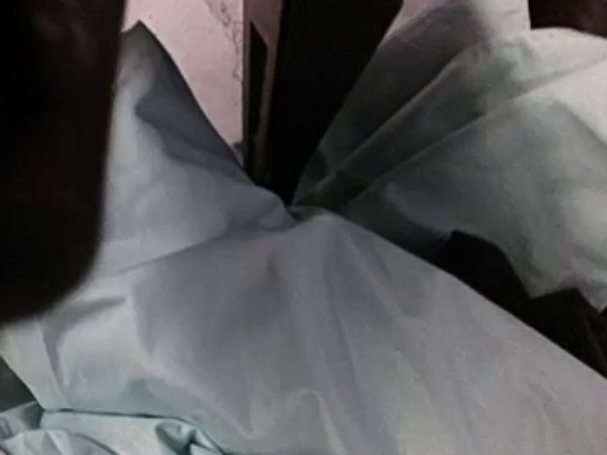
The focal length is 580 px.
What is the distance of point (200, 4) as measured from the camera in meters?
0.24

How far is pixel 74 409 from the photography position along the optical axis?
0.292ft

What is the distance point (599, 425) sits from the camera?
8.4cm

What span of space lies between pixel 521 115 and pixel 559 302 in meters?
0.04

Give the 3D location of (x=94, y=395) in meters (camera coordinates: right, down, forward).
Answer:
(-0.034, 0.027, 0.086)

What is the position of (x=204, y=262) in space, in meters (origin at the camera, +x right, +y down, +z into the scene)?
(-0.015, 0.005, 0.085)

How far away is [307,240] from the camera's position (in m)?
0.09

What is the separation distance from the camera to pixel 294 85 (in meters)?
0.10

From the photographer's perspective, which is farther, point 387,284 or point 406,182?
point 406,182

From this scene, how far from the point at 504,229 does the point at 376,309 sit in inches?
1.74

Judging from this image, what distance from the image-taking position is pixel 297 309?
3.38 inches

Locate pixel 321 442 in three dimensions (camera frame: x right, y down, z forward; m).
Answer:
(0.003, 0.031, 0.079)

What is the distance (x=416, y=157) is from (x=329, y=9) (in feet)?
0.13

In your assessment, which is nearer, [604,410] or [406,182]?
[604,410]

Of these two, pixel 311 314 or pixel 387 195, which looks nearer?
pixel 311 314

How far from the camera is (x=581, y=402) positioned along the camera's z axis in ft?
0.28

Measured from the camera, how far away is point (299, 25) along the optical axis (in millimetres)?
95

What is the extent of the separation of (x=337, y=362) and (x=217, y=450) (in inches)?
0.89

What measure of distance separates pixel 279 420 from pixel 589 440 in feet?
0.17

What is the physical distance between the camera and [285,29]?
0.10 meters
